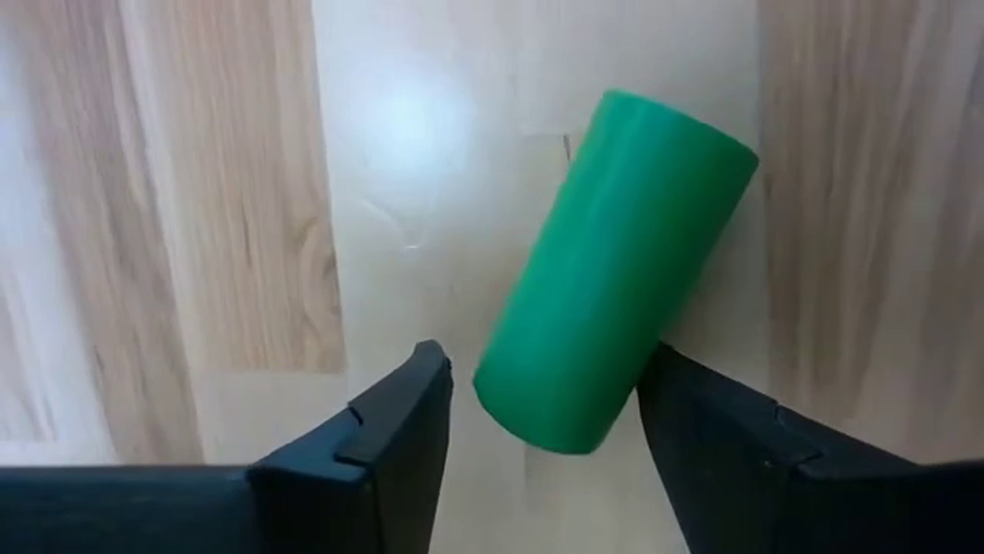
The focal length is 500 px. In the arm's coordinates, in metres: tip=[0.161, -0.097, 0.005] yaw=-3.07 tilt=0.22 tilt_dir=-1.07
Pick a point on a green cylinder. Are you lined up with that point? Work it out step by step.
Green cylinder: pixel (612, 273)
Where the gripper would land: (543, 368)
Error right in the picture ≈ 0.011 m
Error up in the picture ≈ 0.025 m
Picture right, in the arm's axes = (cos(yaw), sin(yaw)) = (cos(-3.07), sin(-3.07)) = (-0.997, -0.072)
Picture up, in the arm's axes = (-sin(yaw), cos(yaw)) = (0.072, -0.997)
Move = error right × picture right + error up × picture up = 0.011 × (-0.997, -0.072) + 0.025 × (0.072, -0.997) = (-0.009, -0.026) m
New position = tip + move = (0.161, -0.097) + (-0.009, -0.026) = (0.152, -0.123) m
Length of the move = √((-0.009)² + (-0.026)²) = 0.028 m
Lined up (within 0.02 m)? 0.028 ≥ 0.02, so no
